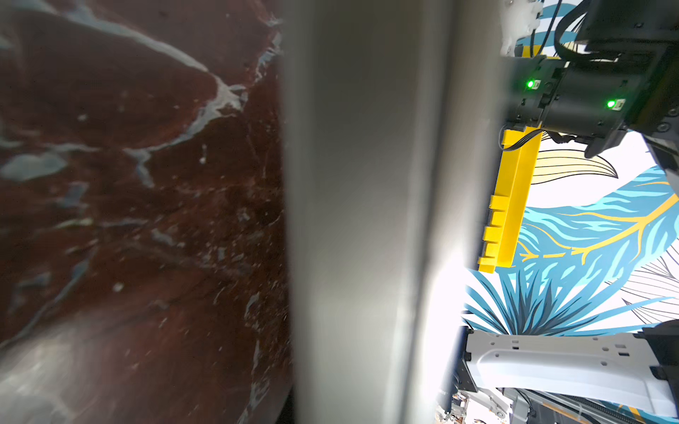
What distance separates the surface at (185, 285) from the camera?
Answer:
Estimated at 0.119 meters.
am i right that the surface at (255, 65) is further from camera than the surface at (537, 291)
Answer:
No.
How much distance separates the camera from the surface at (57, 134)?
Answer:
The camera is 0.076 meters from the surface at (57, 134).
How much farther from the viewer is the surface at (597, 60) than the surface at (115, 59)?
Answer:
The surface at (597, 60) sits 0.123 meters further back.
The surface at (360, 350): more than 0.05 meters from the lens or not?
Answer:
Yes.
